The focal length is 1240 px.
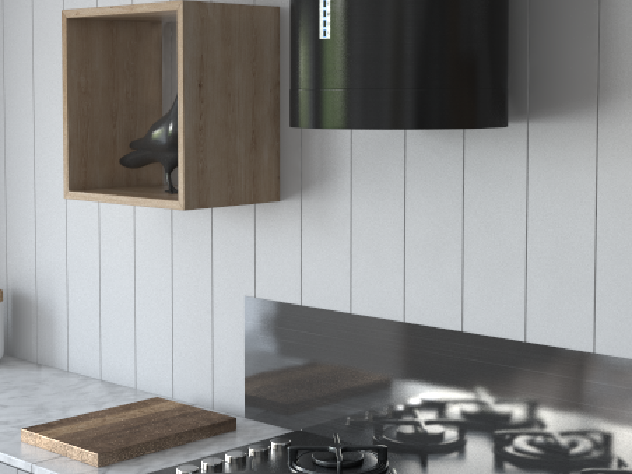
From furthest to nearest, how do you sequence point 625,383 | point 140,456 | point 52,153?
point 52,153 → point 140,456 → point 625,383

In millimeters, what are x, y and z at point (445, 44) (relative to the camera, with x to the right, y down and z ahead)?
(225, -337, 2142)

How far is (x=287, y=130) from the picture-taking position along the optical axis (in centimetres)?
285

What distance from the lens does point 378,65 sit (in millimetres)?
2138

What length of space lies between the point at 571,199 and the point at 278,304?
2.74 feet

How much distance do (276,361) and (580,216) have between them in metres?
0.91

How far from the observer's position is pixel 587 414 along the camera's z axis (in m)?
2.37

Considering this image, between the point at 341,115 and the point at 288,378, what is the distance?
36.3 inches

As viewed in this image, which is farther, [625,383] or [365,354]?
[365,354]

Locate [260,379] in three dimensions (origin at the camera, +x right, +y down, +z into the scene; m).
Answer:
(-0.13, 0.34, 2.98)

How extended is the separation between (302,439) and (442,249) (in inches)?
22.8

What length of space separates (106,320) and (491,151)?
1.36 m

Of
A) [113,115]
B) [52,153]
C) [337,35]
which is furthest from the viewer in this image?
[52,153]

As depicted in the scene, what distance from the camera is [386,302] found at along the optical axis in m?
2.69

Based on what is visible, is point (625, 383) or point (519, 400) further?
point (519, 400)

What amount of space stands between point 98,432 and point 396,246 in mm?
792

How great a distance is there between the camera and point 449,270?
101 inches

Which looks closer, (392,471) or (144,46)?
(392,471)

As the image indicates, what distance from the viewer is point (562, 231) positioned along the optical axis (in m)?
2.37

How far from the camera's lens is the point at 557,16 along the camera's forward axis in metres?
2.33

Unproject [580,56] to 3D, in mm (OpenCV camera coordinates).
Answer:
(496, -339, 2306)

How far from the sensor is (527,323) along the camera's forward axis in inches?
96.2

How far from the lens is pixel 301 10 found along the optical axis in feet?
7.33
